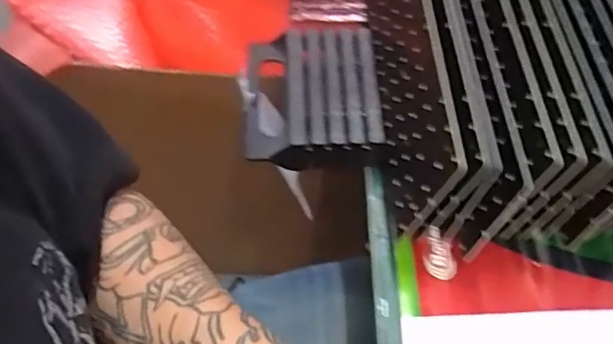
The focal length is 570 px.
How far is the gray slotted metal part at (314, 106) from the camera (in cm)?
49.0
